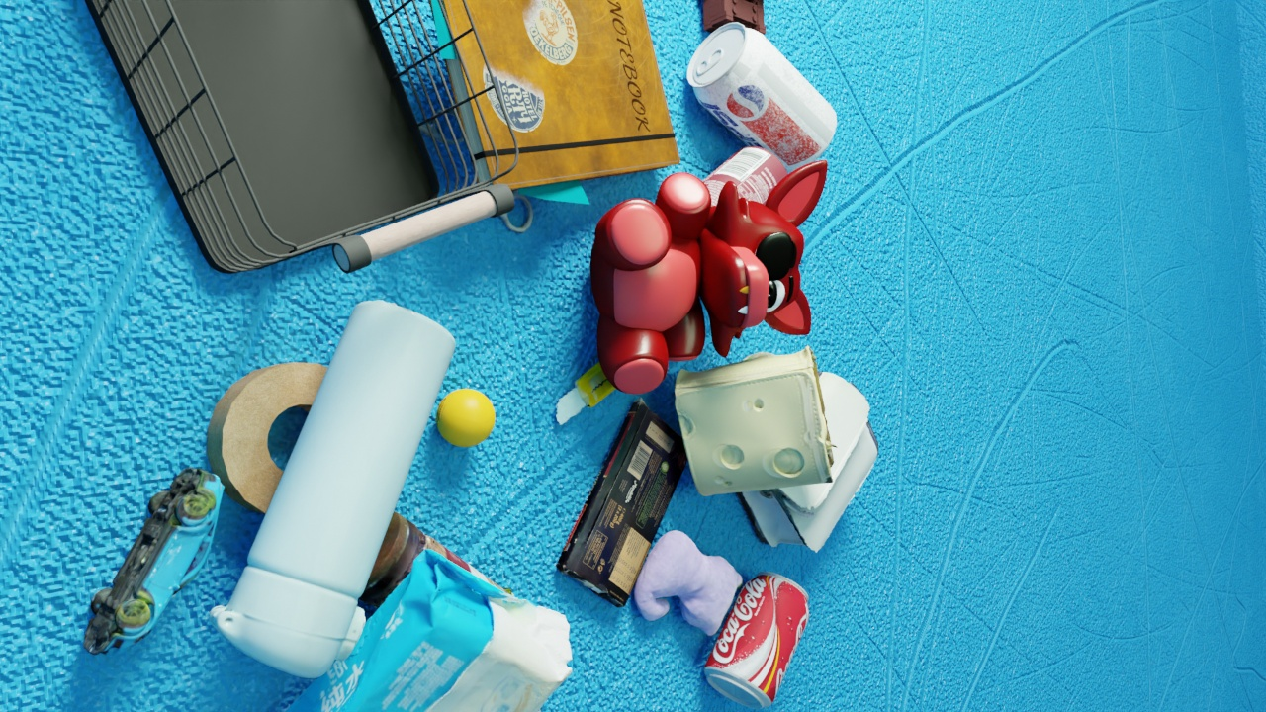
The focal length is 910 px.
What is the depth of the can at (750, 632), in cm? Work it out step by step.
Endpoints: (784, 576), (731, 700)
Actual size ≈ 11.8 cm
Size in the image = √((784 − 731)² + (700 − 576)²) = 135 px
Depth = focal length × actual size ÷ size in the image = 910 × 11.8 ÷ 135 = 79.5 cm
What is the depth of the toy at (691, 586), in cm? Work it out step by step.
Endpoints: (643, 565), (729, 608)
Actual size ≈ 8.1 cm
Size in the image = √((729 − 643)² + (608 − 565)²) = 96 px
Depth = focal length × actual size ÷ size in the image = 910 × 8.1 ÷ 96 = 76.8 cm
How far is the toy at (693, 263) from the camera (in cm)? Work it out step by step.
Endpoints: (590, 276), (801, 278)
Actual size ≈ 16.3 cm
Size in the image = √((801 − 590)² + (278 − 276)²) = 211 px
Depth = focal length × actual size ÷ size in the image = 910 × 16.3 ÷ 211 = 70.3 cm
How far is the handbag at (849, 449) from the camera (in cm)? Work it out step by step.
Endpoints: (860, 391), (762, 541)
Actual size ≈ 16.5 cm
Size in the image = √((860 − 762)² + (541 − 391)²) = 179 px
Depth = focal length × actual size ÷ size in the image = 910 × 16.5 ÷ 179 = 83.9 cm
